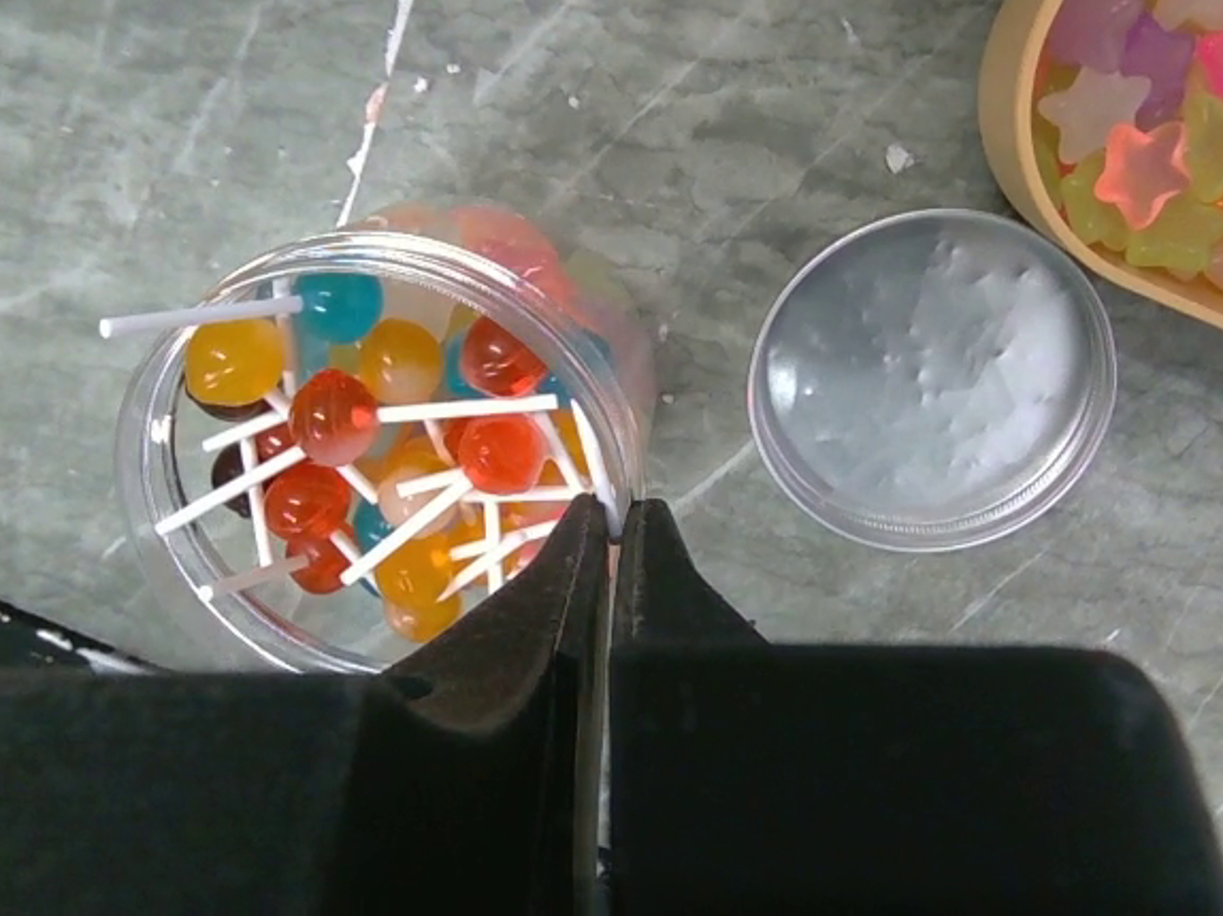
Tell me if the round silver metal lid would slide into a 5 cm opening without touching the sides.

no

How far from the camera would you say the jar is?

14.0 cm

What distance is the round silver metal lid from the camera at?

22.5 cm

